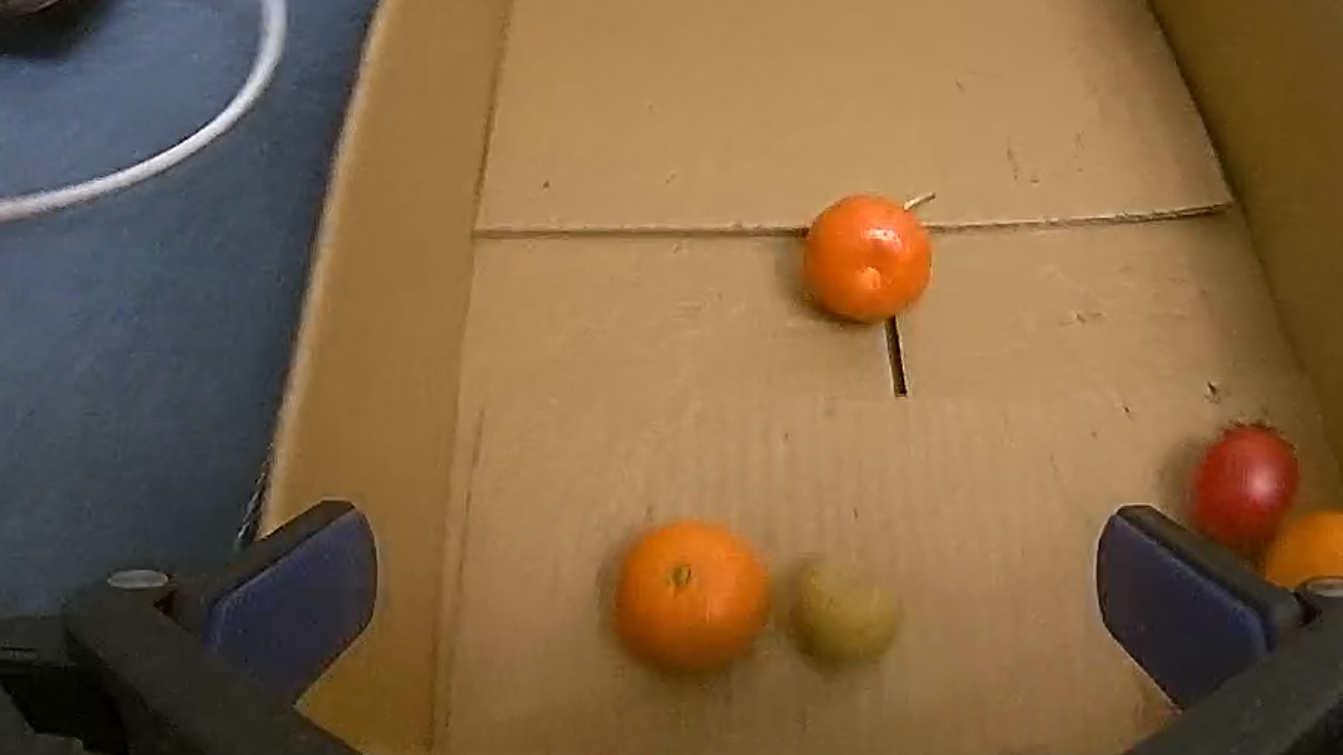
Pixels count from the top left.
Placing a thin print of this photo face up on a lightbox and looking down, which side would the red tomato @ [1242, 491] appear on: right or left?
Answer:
right
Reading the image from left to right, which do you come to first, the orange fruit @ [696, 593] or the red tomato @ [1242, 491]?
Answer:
the orange fruit
